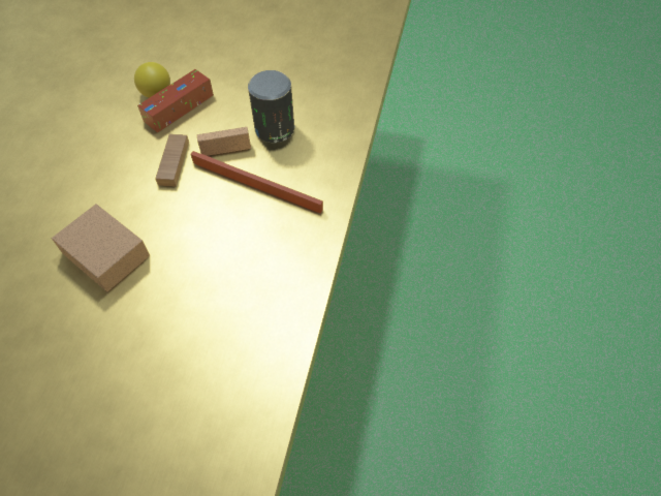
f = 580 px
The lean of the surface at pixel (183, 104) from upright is 0°.
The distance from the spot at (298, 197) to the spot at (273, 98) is 0.17 m.
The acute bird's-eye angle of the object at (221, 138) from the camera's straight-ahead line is 78°.
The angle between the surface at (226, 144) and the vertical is 0°.
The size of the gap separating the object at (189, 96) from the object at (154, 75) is 0.01 m.
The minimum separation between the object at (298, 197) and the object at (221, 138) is 0.01 m.
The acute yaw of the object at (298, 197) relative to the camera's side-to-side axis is 26°.
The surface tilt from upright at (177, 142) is 90°.
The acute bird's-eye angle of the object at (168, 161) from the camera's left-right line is 86°.
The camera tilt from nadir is 33°.
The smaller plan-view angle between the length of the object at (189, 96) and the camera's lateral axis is 47°.
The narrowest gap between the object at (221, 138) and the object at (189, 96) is 0.09 m.
